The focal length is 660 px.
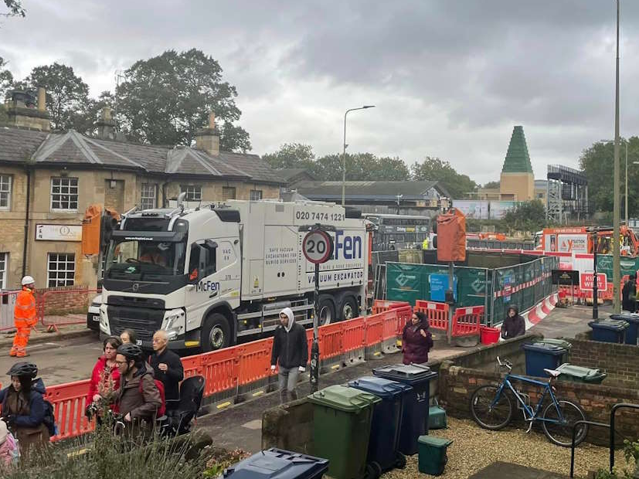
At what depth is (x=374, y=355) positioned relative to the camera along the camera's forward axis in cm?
1633

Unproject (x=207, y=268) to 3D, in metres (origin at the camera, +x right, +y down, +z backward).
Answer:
(-2.55, 0.66, -14.98)

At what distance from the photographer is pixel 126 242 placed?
15.2 meters

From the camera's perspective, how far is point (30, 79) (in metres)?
66.5

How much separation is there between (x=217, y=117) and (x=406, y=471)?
59.4m

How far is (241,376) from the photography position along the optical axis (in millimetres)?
12116

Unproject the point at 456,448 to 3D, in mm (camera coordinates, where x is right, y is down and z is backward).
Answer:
(1883, 2879, -9157)

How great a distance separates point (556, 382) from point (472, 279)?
34.1ft

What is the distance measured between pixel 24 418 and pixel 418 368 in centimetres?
508

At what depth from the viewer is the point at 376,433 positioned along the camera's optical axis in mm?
8160

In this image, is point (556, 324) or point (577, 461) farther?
point (556, 324)

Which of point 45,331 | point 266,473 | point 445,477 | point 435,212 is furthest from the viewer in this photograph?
point 435,212

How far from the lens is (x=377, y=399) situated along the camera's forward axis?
800cm

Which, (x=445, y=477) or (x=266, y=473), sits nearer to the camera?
(x=266, y=473)

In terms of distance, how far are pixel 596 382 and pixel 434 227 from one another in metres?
34.7

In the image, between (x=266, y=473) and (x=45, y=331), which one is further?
(x=45, y=331)

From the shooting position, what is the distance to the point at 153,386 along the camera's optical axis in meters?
6.97

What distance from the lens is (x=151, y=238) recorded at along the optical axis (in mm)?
14739

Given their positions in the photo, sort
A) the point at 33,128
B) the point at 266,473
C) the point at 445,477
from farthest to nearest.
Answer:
the point at 33,128
the point at 445,477
the point at 266,473

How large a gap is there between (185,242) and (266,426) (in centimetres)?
762

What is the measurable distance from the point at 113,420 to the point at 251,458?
184cm

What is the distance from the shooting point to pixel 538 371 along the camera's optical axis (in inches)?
465

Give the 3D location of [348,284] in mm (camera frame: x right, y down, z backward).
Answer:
(887, 1369, -20041)
